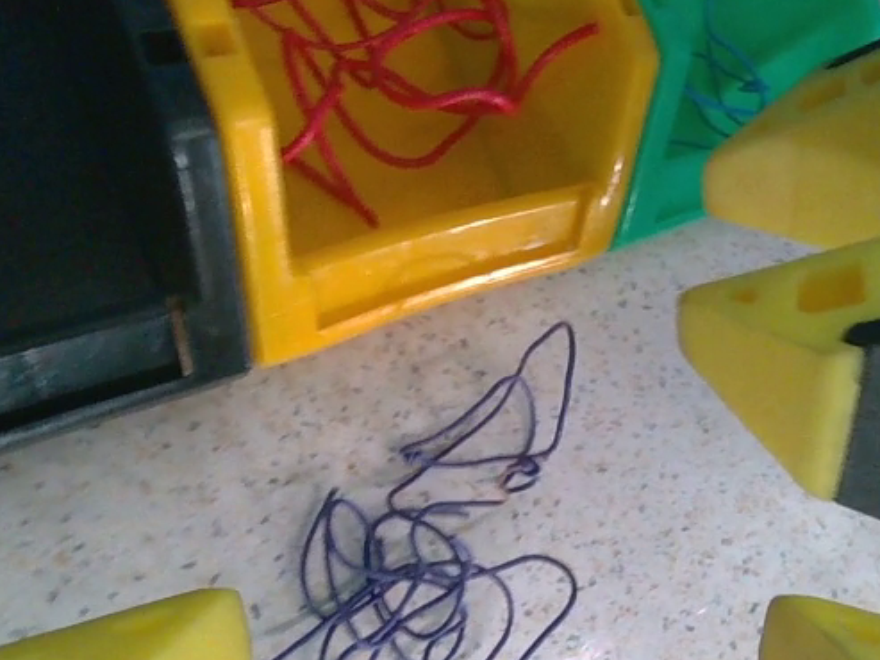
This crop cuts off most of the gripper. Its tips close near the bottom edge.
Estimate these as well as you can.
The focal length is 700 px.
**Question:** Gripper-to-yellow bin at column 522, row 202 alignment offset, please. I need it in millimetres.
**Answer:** 5 millimeters to the right / 26 millimeters up

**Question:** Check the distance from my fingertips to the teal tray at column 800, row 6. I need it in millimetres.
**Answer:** 270 millimeters

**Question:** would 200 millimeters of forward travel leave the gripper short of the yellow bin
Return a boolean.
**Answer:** false

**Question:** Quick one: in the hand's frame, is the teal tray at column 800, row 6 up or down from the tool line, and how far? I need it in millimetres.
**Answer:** 79 millimeters up

